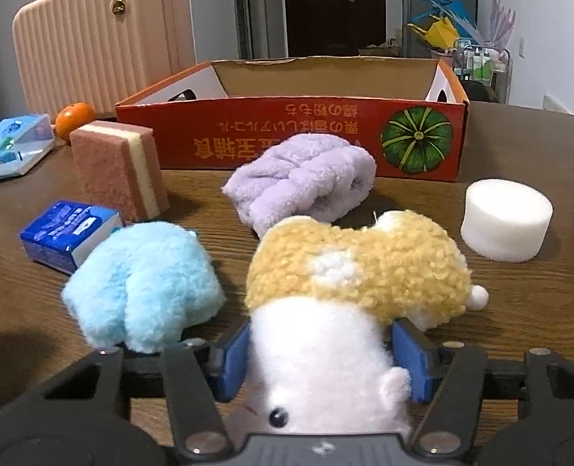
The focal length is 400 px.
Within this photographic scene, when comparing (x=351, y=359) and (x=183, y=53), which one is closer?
(x=351, y=359)

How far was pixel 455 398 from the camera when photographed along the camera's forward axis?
68 mm

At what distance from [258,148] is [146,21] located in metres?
0.305

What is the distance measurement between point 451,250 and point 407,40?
297.6 cm

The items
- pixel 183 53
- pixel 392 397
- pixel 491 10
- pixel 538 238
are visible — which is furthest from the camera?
pixel 491 10

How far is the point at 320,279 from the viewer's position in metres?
0.136

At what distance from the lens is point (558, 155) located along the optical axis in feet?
1.164

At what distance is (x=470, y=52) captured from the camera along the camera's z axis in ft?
5.288

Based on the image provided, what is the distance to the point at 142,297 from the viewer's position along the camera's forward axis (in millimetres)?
184

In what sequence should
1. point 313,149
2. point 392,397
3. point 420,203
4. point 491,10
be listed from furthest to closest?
point 491,10 > point 420,203 > point 313,149 > point 392,397

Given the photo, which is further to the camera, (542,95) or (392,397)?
(542,95)

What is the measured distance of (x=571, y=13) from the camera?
2.919ft

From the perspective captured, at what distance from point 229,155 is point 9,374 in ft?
0.840

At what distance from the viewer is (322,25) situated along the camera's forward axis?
4.249 metres

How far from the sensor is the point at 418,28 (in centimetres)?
234.5

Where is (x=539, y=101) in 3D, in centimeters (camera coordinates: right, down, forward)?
(96.2, -51.3, 125.2)

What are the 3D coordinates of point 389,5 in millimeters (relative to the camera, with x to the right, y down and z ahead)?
(1122, -2612, 3929)

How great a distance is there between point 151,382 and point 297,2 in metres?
4.905

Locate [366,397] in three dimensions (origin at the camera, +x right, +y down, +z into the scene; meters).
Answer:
(0.021, 0.046, 0.104)

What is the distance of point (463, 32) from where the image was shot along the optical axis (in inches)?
80.28

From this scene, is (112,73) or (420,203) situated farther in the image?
(112,73)

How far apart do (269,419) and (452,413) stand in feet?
0.184

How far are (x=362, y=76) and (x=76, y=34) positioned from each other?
1.414 feet
